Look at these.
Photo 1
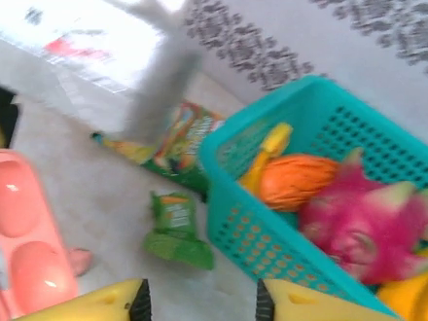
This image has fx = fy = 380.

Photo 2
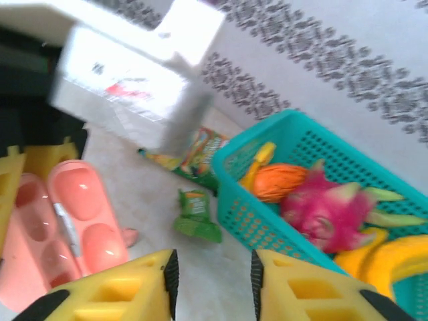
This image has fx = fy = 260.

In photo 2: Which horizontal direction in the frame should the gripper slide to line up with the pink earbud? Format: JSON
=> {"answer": "left"}
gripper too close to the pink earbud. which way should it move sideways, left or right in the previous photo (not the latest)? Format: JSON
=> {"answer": "right"}
